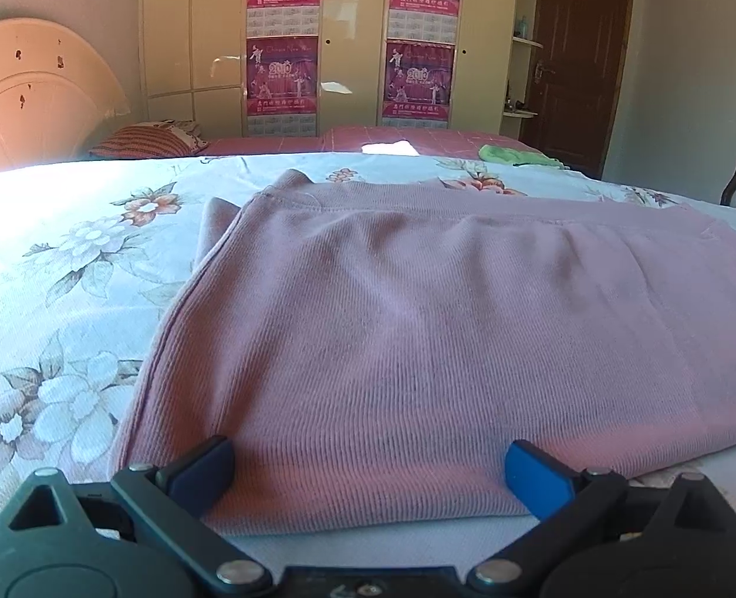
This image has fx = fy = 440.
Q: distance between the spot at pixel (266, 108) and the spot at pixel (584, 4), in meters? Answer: Straight line: 2.379 m.
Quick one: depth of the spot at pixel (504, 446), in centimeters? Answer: Around 14.3 cm.
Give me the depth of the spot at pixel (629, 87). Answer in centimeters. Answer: 268.4 cm from the camera.
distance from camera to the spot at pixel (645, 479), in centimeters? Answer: Estimated at 13.3 cm.
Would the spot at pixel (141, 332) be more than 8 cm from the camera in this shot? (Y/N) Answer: Y
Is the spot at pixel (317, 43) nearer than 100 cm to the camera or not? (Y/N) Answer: N
